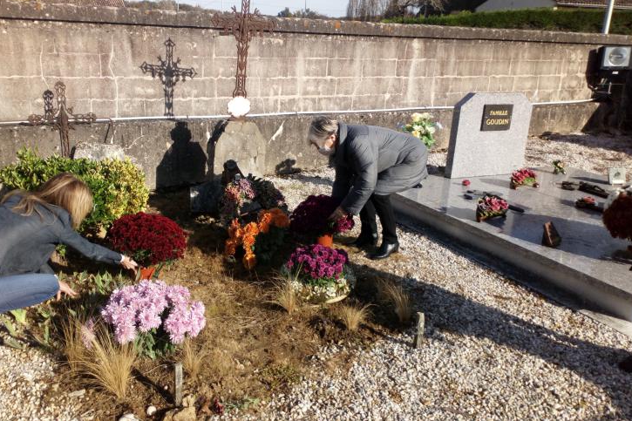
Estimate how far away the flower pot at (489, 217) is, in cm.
617.2
